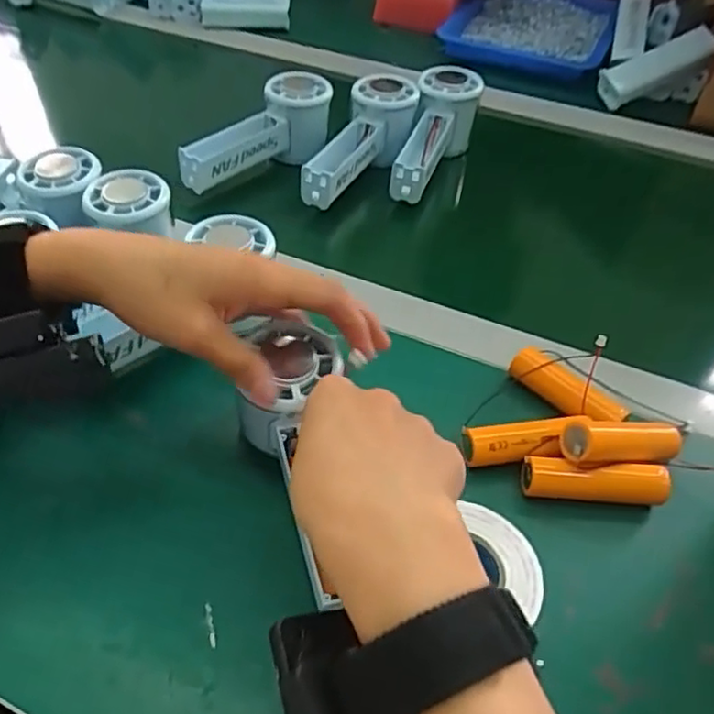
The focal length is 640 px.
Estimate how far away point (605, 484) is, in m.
0.338
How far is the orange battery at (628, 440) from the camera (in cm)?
34.9
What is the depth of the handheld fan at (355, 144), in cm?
53.8
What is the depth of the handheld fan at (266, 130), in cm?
53.8
